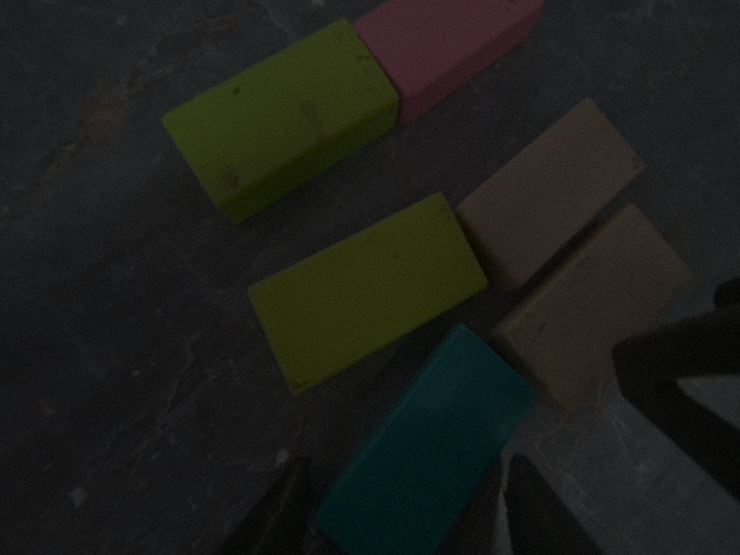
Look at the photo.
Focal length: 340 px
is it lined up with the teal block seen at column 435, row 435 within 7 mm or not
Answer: nope
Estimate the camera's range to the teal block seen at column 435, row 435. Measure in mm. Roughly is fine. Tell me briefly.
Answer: Roughly 90 mm.
